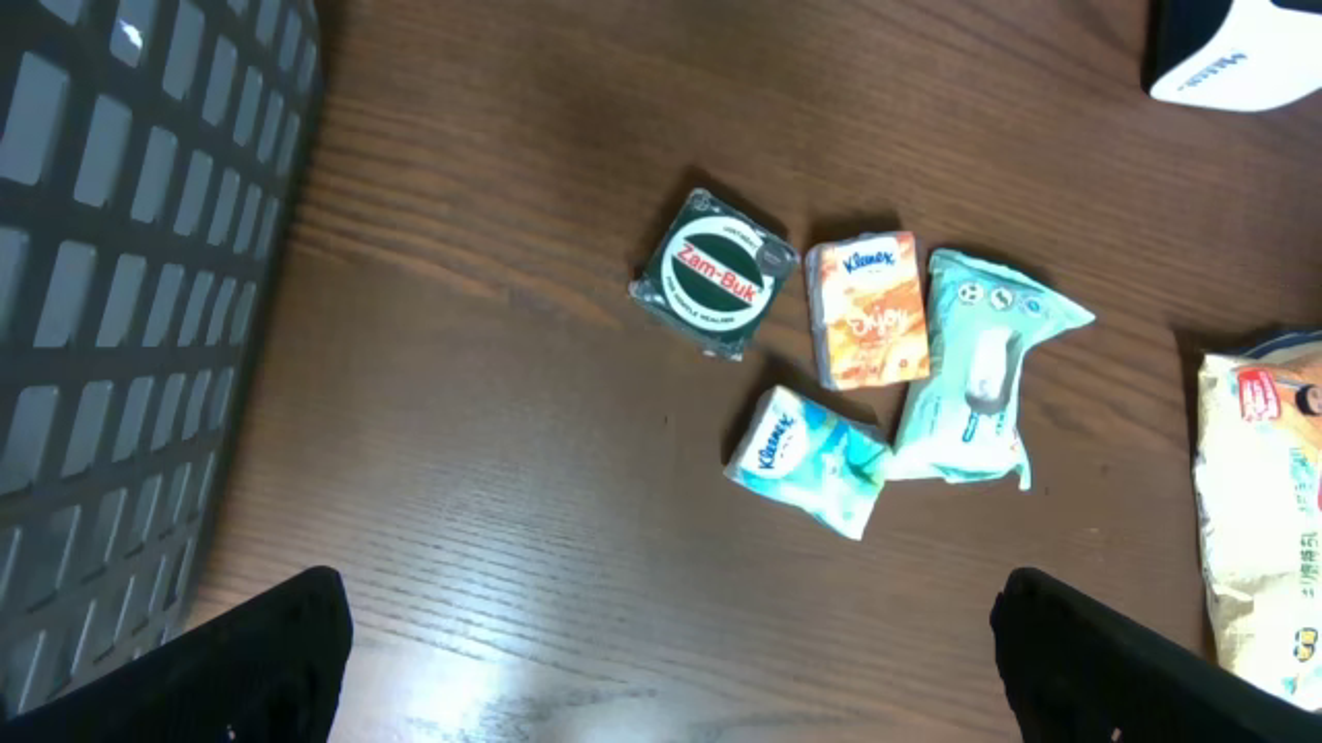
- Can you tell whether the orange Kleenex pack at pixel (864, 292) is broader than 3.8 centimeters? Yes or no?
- yes
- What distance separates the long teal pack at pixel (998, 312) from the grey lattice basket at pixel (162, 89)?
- 34.4 centimeters
